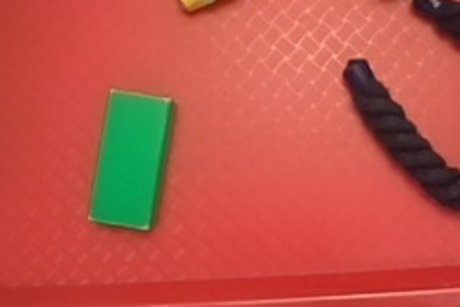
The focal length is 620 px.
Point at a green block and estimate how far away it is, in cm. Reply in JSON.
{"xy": [139, 120], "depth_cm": 28.1}
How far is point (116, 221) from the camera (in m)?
0.277
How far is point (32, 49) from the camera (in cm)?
29.5
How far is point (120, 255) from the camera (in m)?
0.288
